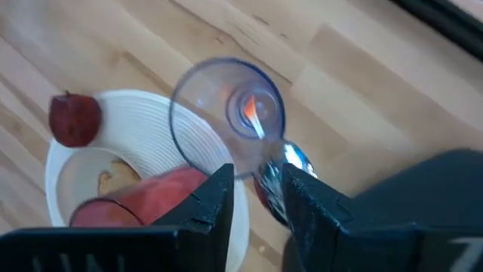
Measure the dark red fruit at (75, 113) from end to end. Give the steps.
True size ~ 7.4 cm
Edges: (75, 94), (75, 146)
Size in pixels = 146 - 94 = 52 px
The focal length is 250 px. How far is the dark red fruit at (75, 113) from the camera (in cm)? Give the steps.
Distance from the camera = focal length * true size / size in pixels = 250 * 7.4 / 52 = 35.6 cm
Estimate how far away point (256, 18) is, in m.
0.296
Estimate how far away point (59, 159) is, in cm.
41.1
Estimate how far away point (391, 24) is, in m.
0.259
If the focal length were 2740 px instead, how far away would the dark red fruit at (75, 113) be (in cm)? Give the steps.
Distance from the camera = focal length * true size / size in pixels = 2740 * 7.4 / 52 = 389.9 cm
